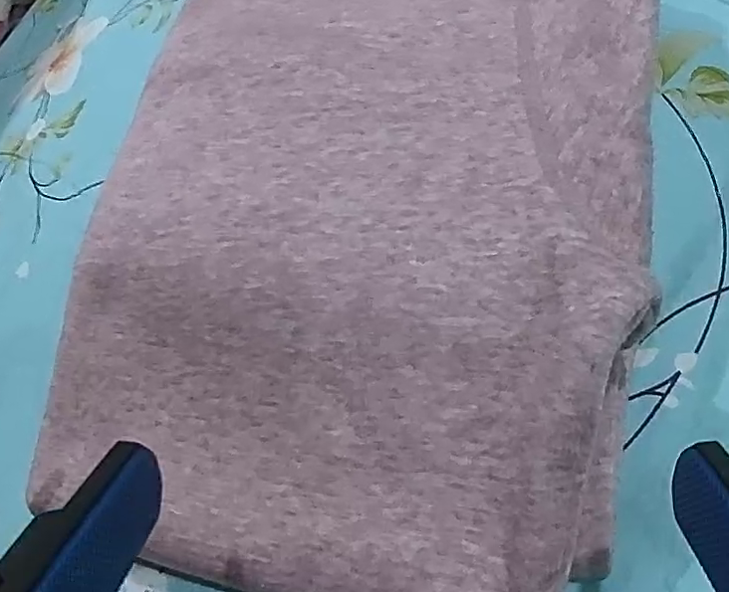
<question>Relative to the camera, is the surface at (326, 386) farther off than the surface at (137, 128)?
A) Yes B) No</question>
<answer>B</answer>
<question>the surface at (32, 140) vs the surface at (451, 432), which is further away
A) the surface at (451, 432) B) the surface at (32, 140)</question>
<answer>B</answer>
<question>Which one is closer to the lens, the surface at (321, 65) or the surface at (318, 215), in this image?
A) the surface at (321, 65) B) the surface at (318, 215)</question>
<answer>B</answer>
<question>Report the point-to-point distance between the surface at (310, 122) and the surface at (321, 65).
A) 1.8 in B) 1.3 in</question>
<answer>B</answer>
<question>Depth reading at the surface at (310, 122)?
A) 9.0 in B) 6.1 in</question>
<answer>A</answer>
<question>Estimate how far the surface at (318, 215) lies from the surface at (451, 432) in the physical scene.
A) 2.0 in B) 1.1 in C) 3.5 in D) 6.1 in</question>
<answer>C</answer>
